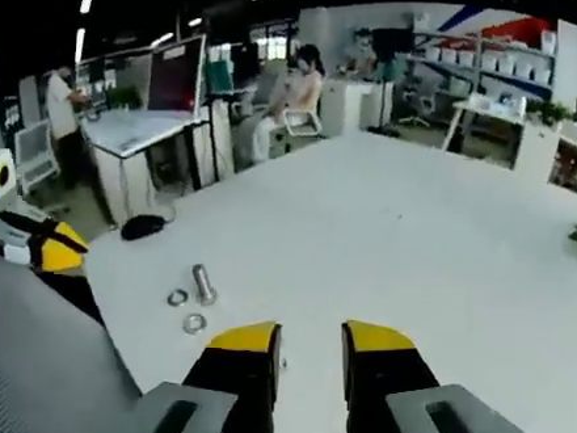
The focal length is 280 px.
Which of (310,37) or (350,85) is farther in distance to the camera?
(310,37)

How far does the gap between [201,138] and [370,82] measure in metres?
3.08

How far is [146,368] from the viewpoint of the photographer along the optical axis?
0.30 meters

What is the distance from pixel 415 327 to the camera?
34.3 cm

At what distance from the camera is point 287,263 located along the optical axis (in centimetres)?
48.6

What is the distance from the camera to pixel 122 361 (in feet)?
1.01

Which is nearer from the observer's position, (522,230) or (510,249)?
(510,249)

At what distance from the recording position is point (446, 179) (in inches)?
29.88

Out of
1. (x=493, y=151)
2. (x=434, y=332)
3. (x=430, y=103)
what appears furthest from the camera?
(x=430, y=103)

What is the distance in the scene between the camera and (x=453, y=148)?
10.116ft

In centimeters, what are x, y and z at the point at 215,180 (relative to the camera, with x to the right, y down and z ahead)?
(-59.9, -29.1, 221.7)

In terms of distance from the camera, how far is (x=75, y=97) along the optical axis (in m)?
2.66

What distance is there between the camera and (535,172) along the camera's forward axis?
1.85 m

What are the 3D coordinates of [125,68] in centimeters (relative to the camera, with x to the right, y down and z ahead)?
(-322.6, -278.0, 413.9)

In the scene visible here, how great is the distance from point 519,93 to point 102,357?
5580 mm

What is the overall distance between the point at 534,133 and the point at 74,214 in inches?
183.39

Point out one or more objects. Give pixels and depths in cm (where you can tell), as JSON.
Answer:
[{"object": "cylinder", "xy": [205, 282], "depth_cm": 39.0}, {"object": "grey mesh chair", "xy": [22, 398]}]

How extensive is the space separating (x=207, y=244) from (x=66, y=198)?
3260 millimetres
